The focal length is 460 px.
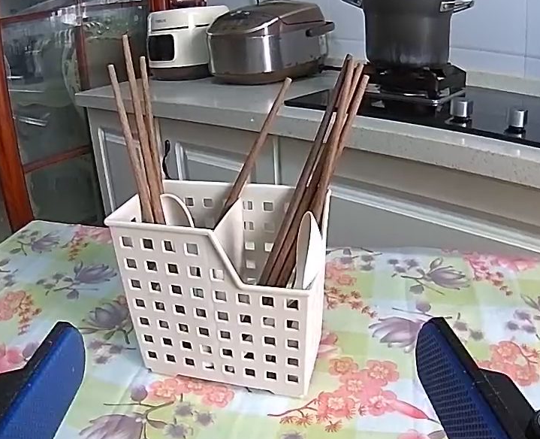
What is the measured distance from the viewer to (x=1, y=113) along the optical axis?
1.239 m

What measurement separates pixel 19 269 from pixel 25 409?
1.752 ft

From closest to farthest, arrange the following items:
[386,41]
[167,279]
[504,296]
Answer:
[167,279] → [504,296] → [386,41]

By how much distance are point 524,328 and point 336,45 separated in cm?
115.8

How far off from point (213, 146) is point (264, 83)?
0.261 m

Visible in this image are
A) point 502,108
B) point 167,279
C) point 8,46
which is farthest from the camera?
point 8,46

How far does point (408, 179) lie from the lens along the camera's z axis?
73.9 cm

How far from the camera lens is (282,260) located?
0.350 meters

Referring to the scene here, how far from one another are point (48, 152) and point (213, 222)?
1335 millimetres

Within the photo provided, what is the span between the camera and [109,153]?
4.469 feet

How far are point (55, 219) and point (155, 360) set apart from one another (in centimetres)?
138.2

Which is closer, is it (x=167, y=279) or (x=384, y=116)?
(x=167, y=279)

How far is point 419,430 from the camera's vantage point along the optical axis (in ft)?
1.024

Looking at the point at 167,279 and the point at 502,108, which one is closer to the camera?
the point at 167,279

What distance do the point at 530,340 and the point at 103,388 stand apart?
39.6 centimetres

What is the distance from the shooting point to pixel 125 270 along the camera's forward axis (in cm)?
33.2

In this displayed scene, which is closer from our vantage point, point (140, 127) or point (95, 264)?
point (140, 127)

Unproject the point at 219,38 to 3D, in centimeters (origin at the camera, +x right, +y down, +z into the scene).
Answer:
(-12.9, -47.0, 114.1)

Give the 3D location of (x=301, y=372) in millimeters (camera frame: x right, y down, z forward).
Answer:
(24, 115, 336)

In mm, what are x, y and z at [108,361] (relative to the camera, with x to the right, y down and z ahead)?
(-147, 131, 394)

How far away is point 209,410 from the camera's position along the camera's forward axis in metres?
0.342

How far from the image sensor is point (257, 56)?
1129mm

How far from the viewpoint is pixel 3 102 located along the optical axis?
1234 millimetres
